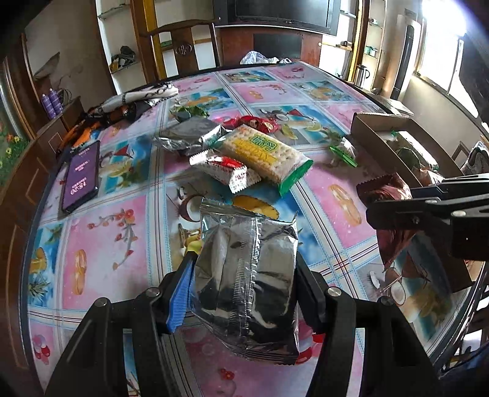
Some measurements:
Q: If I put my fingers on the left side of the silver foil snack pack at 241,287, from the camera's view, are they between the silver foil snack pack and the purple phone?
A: yes
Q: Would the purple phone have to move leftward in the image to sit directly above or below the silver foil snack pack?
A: no
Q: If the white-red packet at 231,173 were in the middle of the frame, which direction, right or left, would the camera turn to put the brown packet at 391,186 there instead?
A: right
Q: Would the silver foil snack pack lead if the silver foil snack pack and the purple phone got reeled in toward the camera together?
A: yes
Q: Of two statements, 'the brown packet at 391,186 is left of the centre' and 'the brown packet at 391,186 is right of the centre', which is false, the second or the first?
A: the first
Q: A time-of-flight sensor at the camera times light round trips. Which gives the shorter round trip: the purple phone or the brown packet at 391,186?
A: the brown packet
